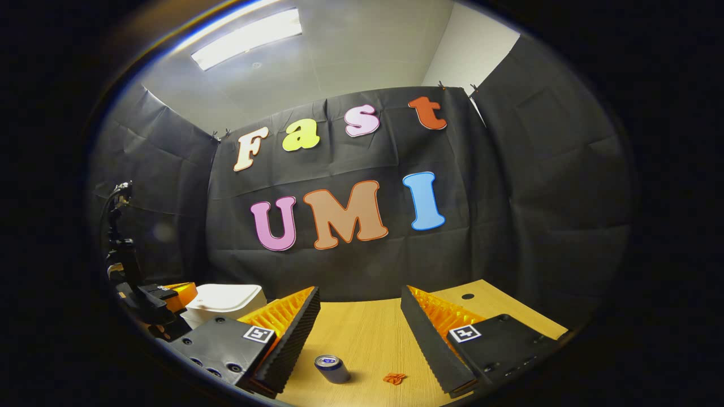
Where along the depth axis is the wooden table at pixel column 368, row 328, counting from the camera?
57.4 cm.
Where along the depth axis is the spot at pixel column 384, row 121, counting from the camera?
86.3 cm.
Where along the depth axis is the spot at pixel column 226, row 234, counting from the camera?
90.6 cm.
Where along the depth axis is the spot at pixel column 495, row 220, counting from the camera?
74.2 cm.
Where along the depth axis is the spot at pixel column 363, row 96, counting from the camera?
90.9 cm.
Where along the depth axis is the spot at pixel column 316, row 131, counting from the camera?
92.0 cm.
